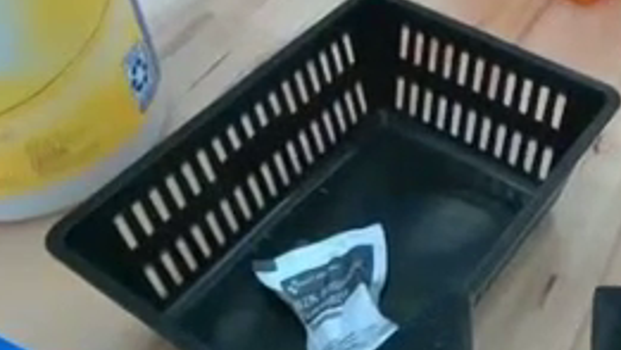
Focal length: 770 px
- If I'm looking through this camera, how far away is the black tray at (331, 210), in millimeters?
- 307mm
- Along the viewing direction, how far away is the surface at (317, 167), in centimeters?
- 31.8cm
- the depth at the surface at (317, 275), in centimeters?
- 27.9cm
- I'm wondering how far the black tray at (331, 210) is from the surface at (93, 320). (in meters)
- 0.093m
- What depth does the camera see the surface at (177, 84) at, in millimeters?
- 373mm
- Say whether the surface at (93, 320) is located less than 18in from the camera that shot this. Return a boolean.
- true
